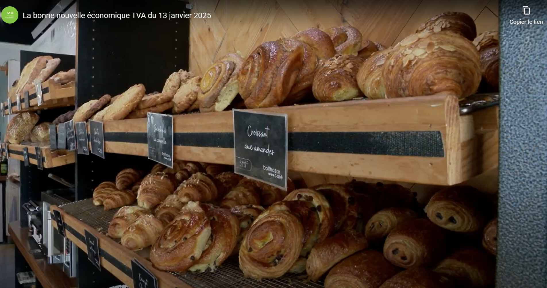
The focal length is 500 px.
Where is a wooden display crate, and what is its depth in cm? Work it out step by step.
Pixel: (347, 139)
Edges: (107, 134), (495, 142)
Apparent size = sqrt((495 - 107)^2 + (142 - 134)^2) = 388 px
Physical size: about 75.0 cm
Distance from the camera = focal length * physical size / apparent size = 500 * 75.0 / 388 = 96.6 cm
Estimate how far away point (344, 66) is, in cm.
135.0
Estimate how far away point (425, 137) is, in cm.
88.0
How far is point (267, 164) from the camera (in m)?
1.221
